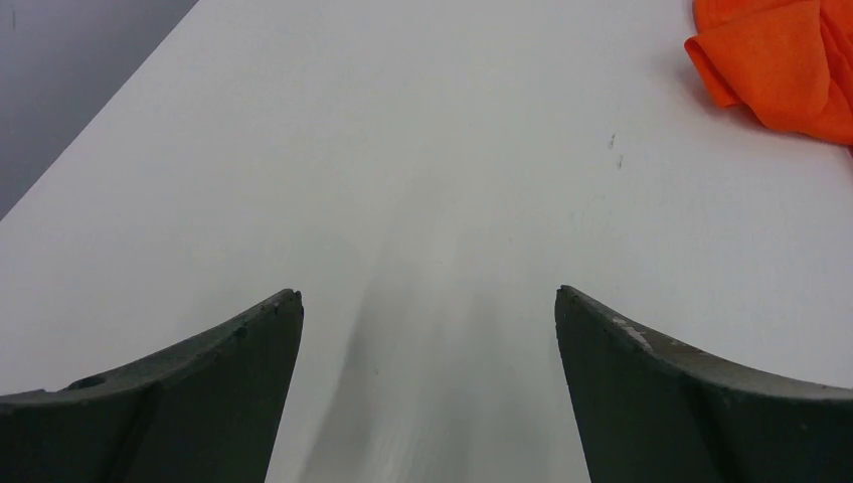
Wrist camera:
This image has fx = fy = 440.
side offset from the fingertips to the orange cloth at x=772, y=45 ... right: 21.1 cm
the orange cloth z distance from camera ... 26.5 cm
